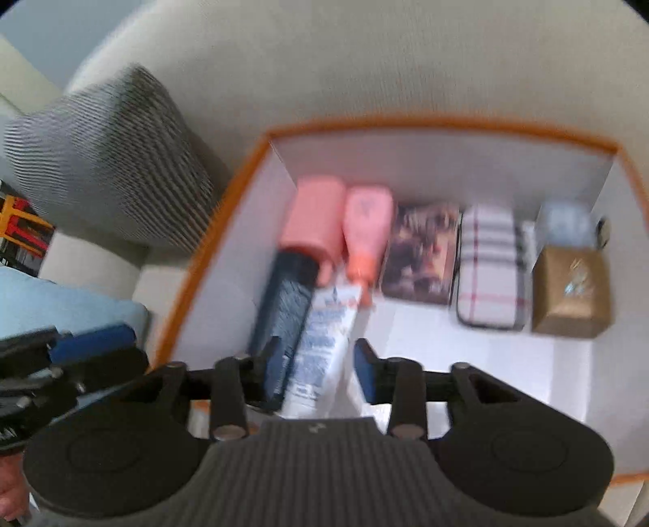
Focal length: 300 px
(1) What's the distance to the surface at (473, 356) from the camera position (inches)? Number only.
Solution: 9.0
(2) When you look at this photo, can you tell me which of the two, the surface at (278, 58) or the surface at (411, 216), is positioned farther away from the camera that took it?
Solution: surface at (411, 216)
(3) Check whether the distance from the camera to the surface at (159, 275) exceeds 8 inches. True or false?
Solution: True
(4) What depth would a depth sensor at the camera report for the surface at (159, 132) (inches)? Number only.
Solution: 9.1
(5) From this vantage point, how far off is the surface at (436, 360) (inches)? Number only.
Solution: 9.4
(6) Tell me the distance between the camera and the surface at (395, 303). Give it in inches. Number only.
Solution: 10.6
